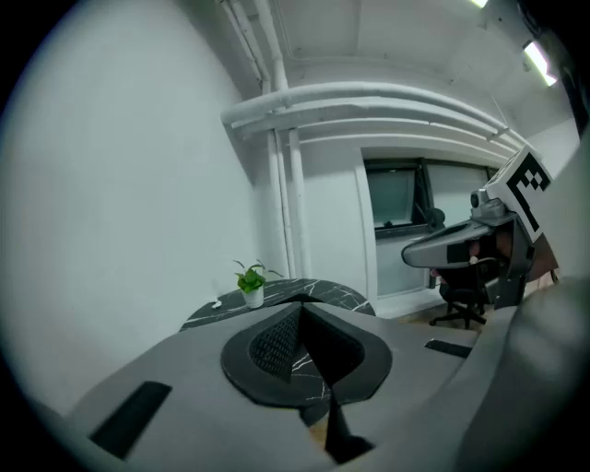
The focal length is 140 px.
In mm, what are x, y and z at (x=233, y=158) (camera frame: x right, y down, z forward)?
(-542, -655, 1028)

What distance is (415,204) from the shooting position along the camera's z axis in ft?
5.165

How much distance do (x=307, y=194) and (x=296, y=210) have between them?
0.859 feet

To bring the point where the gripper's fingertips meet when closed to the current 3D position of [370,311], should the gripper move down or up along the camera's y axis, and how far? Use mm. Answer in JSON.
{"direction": "down", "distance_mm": 230}

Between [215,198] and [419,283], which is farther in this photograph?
[419,283]

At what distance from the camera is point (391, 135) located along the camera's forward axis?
114.7 cm

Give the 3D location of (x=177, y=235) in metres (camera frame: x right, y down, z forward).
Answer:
(-0.551, -0.001, 0.523)

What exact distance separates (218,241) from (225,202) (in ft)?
0.948

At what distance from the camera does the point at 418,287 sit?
1483 mm

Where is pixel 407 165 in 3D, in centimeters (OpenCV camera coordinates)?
(138.3, -88.7, 138.3)

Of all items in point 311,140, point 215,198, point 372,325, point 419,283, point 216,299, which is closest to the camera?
point 372,325

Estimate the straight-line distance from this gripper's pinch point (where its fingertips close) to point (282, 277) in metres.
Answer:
1.080

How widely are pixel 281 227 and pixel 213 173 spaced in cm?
63.6

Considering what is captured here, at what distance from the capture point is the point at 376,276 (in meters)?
1.246

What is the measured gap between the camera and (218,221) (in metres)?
0.833

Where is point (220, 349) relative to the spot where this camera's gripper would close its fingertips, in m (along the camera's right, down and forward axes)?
(-0.043, -0.002, -0.062)

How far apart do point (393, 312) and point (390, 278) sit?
1.402 ft

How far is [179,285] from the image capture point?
492mm

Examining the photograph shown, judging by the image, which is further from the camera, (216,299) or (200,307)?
(216,299)

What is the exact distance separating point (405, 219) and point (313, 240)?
55.15 inches

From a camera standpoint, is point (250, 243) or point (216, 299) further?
point (250, 243)

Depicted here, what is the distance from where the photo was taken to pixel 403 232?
1.460 m

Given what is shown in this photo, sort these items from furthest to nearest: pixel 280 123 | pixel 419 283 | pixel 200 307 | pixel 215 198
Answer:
1. pixel 419 283
2. pixel 280 123
3. pixel 215 198
4. pixel 200 307

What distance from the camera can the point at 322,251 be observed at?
4.180 feet

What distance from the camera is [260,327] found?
69 millimetres

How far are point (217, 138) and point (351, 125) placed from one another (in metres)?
1.203

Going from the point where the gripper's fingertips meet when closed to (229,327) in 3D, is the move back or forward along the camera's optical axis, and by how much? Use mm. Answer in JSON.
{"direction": "back", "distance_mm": 43}
